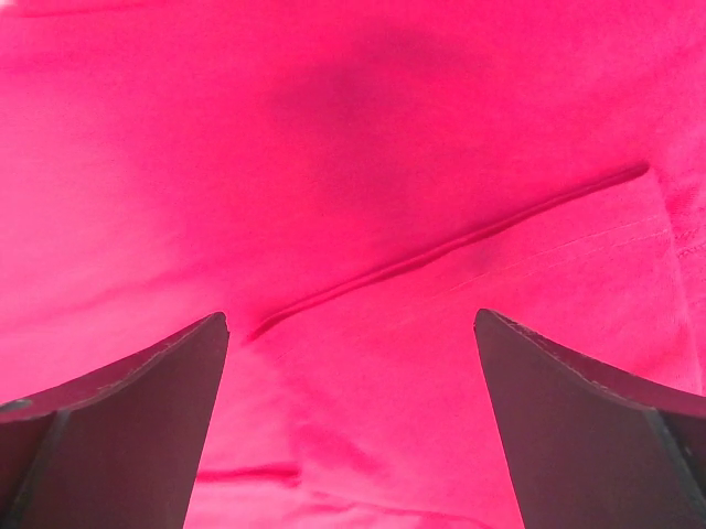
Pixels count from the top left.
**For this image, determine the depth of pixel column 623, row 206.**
It's roughly 14.3 cm from the lens.

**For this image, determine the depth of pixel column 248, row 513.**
It's roughly 25.9 cm from the lens.

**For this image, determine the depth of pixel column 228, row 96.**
It's roughly 15.1 cm from the lens.

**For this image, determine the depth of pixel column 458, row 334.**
It's roughly 17.7 cm from the lens.

